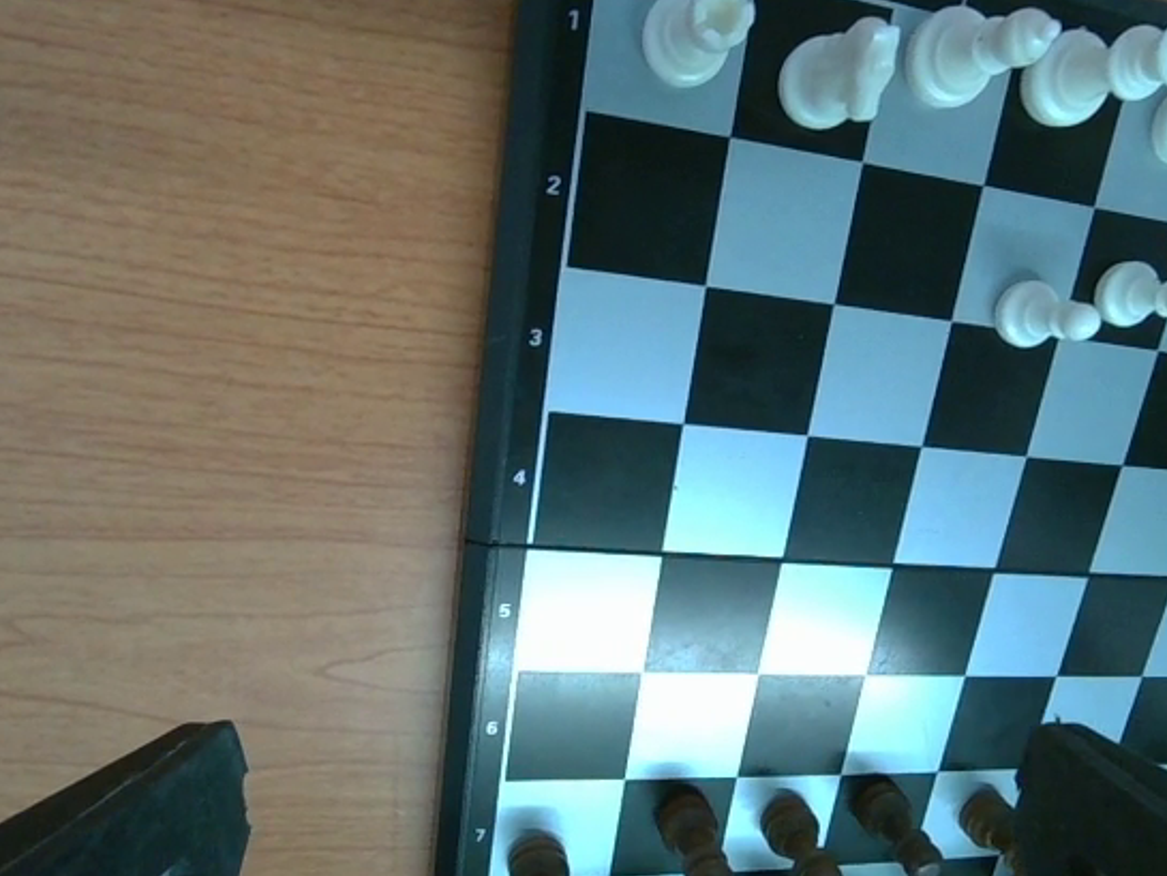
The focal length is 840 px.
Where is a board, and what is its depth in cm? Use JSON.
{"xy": [808, 534], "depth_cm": 21.0}
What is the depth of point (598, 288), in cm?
18.1
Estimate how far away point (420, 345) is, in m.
0.192
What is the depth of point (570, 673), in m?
0.207
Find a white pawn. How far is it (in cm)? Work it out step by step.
Location: (1031, 313)
Edge pixels: (996, 313), (1097, 313)
Span in the image = 1097 - 996 = 101 px
Physical span ≈ 2.3 cm
Depth = focal length · physical span / span in the image = 840 · 2.3 / 101 = 19.1 cm
